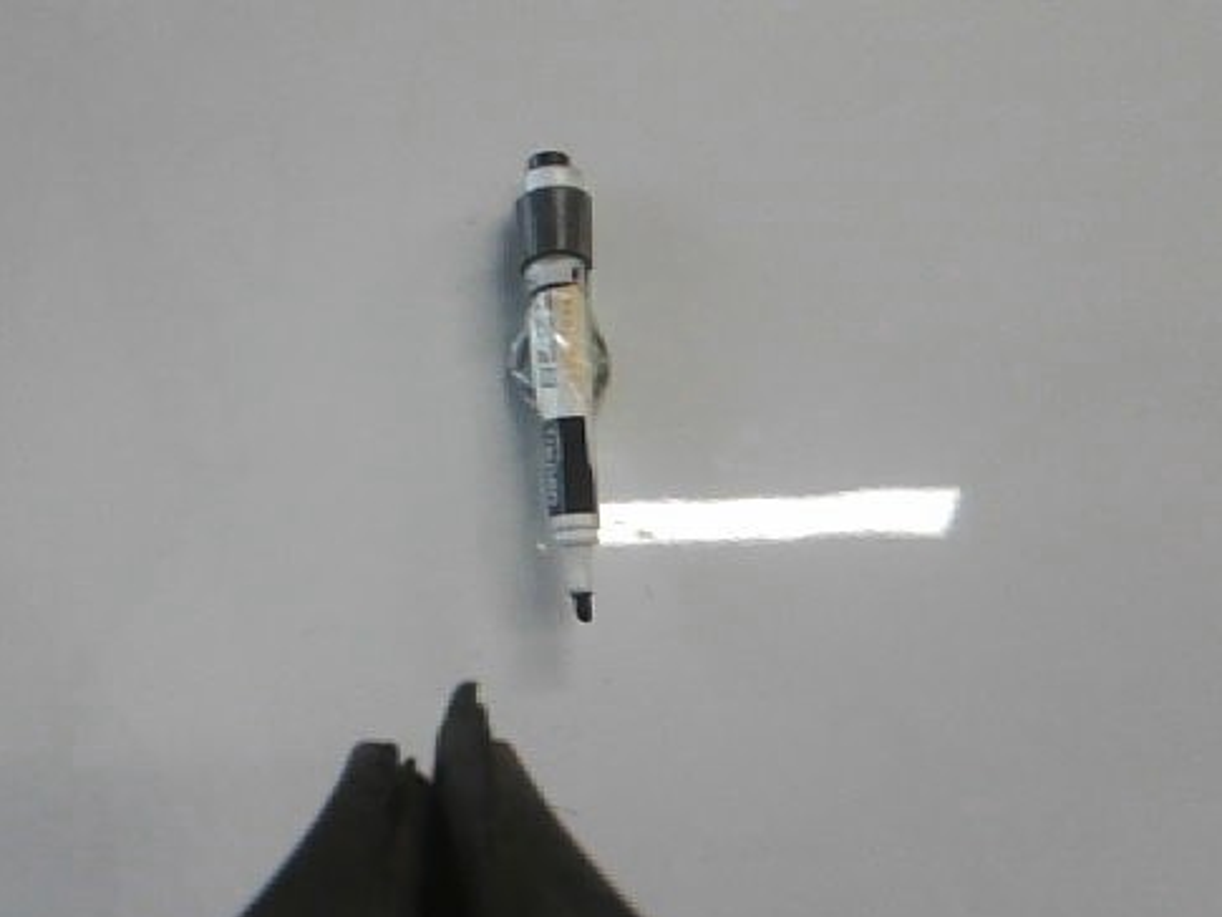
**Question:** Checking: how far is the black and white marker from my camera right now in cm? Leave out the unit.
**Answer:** 35.8

